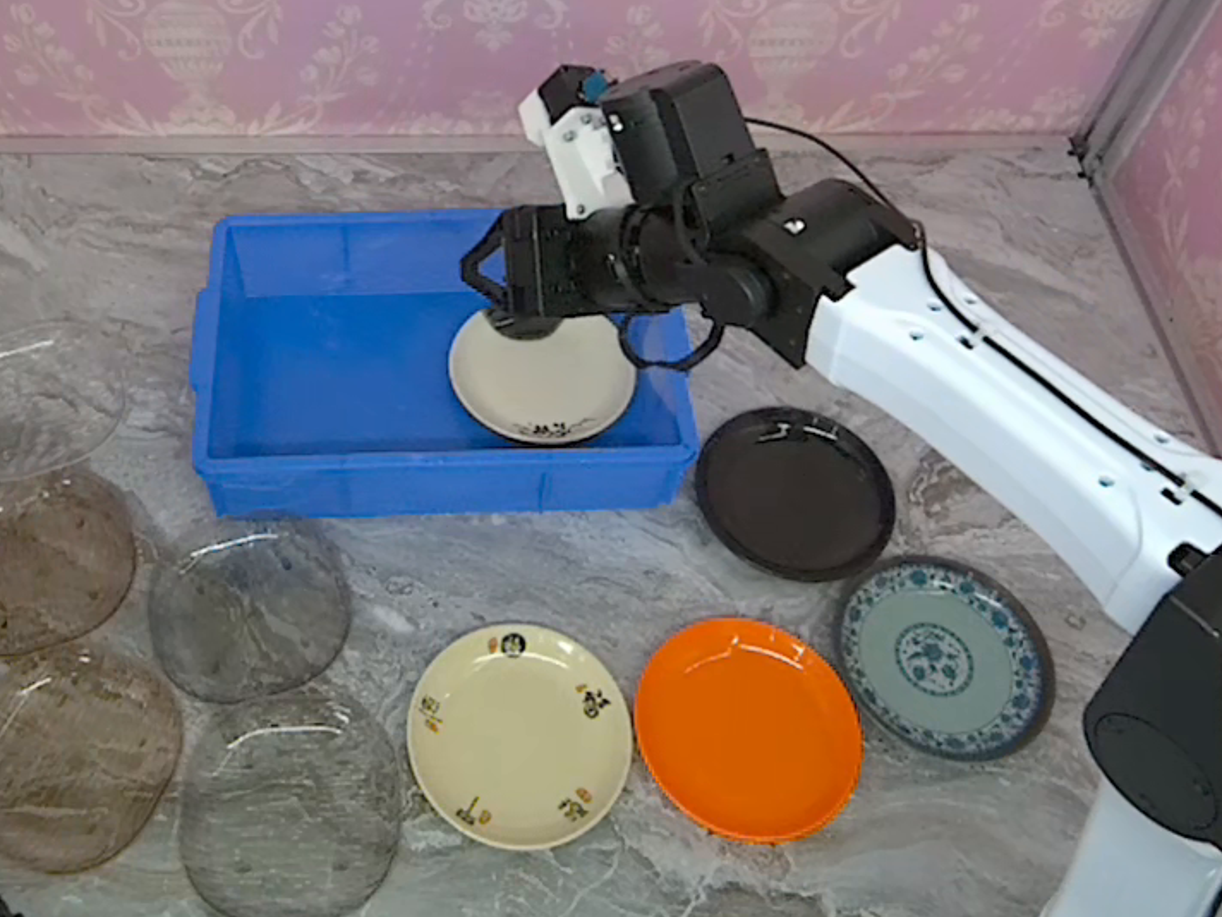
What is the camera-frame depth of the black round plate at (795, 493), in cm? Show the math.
Physical size ≈ 14.7 cm
Edge pixels: (724, 422), (866, 564)
Size in the image = √((866 − 724)² + (564 − 422)²) = 201 px
Focal length ≈ 1280 px
Distance = focal length × physical size / size in the image = 1280 × 14.7 / 201 = 93.6 cm
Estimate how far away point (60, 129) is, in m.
1.267
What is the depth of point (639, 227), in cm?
70.0
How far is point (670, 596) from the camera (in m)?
0.944
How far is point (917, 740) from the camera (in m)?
0.865
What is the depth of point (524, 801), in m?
0.845
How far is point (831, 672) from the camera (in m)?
0.888
